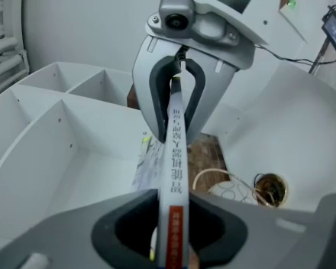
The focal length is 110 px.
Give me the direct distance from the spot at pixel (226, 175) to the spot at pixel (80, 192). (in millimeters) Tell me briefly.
Close to 710 millimetres.
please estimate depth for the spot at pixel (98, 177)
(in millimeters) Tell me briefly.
Somewhere near 377 millimetres.
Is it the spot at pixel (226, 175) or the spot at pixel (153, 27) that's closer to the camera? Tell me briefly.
The spot at pixel (153, 27) is closer.
